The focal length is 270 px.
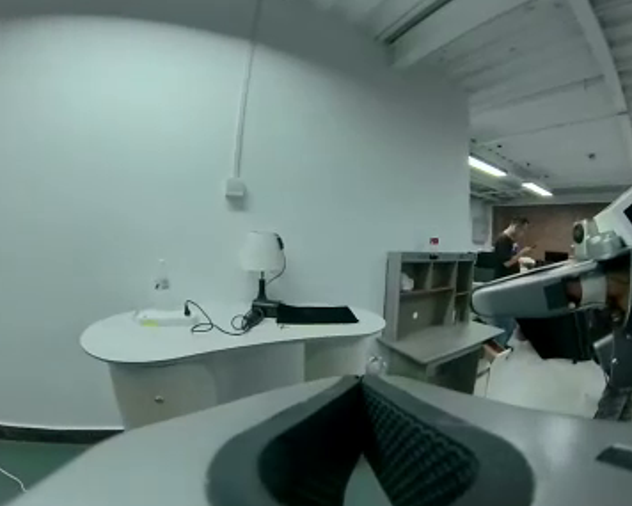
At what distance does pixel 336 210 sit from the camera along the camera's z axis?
5.097 feet

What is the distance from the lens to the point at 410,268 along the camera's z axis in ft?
5.650

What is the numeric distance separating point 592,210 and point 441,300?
13.577ft

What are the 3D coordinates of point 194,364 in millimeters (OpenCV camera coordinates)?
(-415, 373, 848)

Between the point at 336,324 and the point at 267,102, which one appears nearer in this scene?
the point at 336,324

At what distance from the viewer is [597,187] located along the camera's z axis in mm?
3111

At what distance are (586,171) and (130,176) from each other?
563.1 cm

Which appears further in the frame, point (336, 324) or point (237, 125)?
point (237, 125)

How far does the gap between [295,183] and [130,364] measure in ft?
3.645

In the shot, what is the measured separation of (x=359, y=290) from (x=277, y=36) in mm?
1616

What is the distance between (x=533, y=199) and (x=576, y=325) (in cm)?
540.2

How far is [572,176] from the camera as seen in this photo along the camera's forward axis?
332.5cm

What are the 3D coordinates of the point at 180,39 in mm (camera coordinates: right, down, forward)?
(-735, -1080, 1114)

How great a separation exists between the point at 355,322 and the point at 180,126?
121.7 centimetres

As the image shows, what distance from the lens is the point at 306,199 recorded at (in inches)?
57.85

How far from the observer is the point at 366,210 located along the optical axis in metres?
1.638

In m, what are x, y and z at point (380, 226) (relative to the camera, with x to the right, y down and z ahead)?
(0.419, -0.174, 1.695)

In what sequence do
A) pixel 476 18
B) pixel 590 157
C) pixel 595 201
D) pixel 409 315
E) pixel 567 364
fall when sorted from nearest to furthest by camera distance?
pixel 476 18
pixel 409 315
pixel 567 364
pixel 590 157
pixel 595 201

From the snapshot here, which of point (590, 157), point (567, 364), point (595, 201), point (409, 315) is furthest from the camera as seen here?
point (595, 201)

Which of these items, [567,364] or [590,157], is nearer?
[567,364]

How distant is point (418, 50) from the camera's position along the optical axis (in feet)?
4.762

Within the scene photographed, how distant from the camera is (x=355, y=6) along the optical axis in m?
1.334

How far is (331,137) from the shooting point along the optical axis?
1.502 metres
